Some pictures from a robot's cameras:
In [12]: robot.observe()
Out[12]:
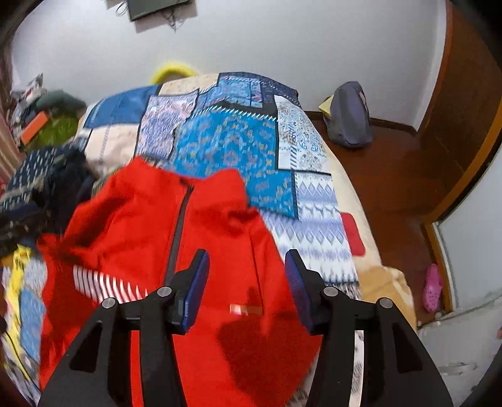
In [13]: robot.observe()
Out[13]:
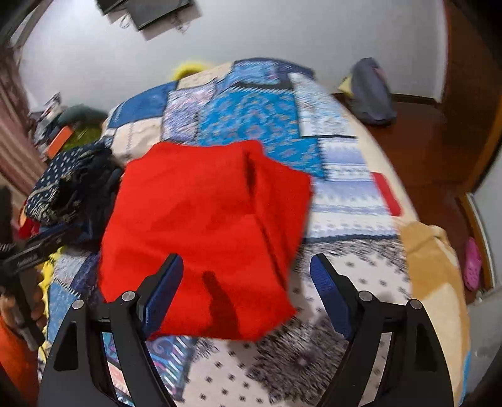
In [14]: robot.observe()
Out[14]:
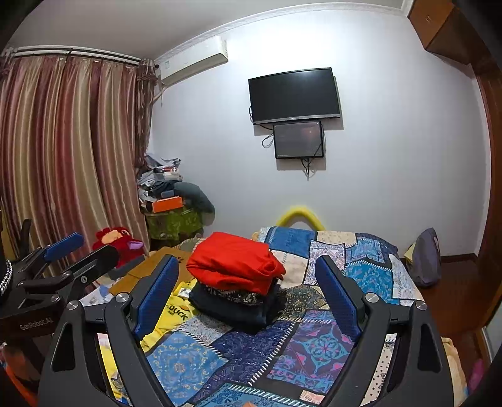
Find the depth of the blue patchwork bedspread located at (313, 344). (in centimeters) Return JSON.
{"result_cm": 35.7}
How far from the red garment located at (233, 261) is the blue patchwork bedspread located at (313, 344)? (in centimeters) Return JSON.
{"result_cm": 29.7}
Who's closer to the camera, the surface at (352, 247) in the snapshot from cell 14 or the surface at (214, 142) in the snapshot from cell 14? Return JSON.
{"result": "surface at (352, 247) in the snapshot from cell 14"}
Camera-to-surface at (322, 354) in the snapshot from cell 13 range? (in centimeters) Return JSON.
{"result_cm": 14.0}
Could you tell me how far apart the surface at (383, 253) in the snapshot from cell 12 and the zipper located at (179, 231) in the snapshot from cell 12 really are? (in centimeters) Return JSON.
{"result_cm": 89.5}
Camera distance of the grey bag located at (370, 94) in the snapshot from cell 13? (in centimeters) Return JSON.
{"result_cm": 85.3}
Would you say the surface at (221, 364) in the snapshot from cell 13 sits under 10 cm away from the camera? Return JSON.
{"result": false}
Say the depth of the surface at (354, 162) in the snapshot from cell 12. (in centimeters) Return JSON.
{"result_cm": 104.9}
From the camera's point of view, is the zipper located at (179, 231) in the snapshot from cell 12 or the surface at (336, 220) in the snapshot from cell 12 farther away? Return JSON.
{"result": "surface at (336, 220) in the snapshot from cell 12"}
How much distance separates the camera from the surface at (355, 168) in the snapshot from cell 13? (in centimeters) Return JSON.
{"result_cm": 28.6}
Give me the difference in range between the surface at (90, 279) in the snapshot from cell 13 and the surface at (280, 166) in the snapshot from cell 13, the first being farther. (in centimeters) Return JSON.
{"result_cm": 4.7}
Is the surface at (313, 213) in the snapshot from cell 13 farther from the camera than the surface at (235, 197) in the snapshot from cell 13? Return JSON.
{"result": true}
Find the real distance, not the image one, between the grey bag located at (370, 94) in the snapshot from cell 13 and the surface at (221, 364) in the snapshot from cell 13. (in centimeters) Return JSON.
{"result_cm": 137.4}
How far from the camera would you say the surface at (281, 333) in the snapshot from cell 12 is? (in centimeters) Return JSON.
{"result_cm": 18.5}
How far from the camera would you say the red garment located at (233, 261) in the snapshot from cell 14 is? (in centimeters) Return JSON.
{"result_cm": 46.8}
